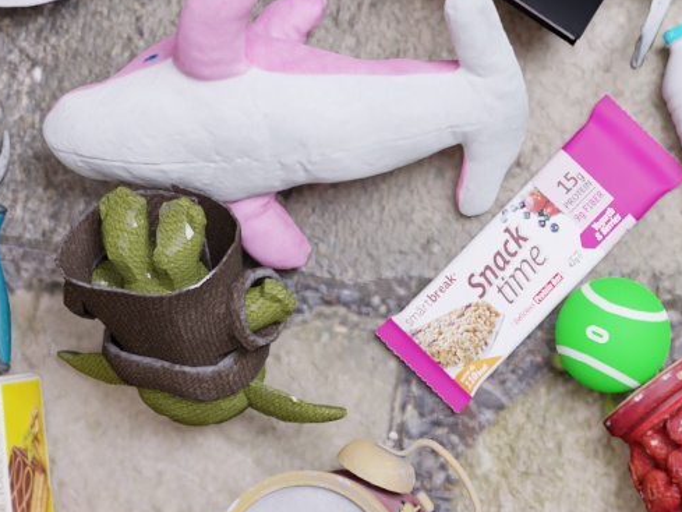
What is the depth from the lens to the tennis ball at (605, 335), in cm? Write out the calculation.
Edges: (554, 335), (671, 335)
Physical size across the line of sight ≈ 6.6 cm
Size in pixels = 671 - 554 = 117 px
Focal length ≈ 1280 px
Distance from the camera = focal length * physical size / size in pixels = 1280 * 6.6 / 117 = 72.2 cm
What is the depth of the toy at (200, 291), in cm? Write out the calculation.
Edges: (68, 238), (344, 415)
Physical size across the line of sight ≈ 17.8 cm
Size in pixels = sqrt((344 - 68)^2 + (415 - 238)^2) = 328 px
Distance from the camera = focal length * physical size / size in pixels = 1280 * 17.8 / 328 = 69.5 cm
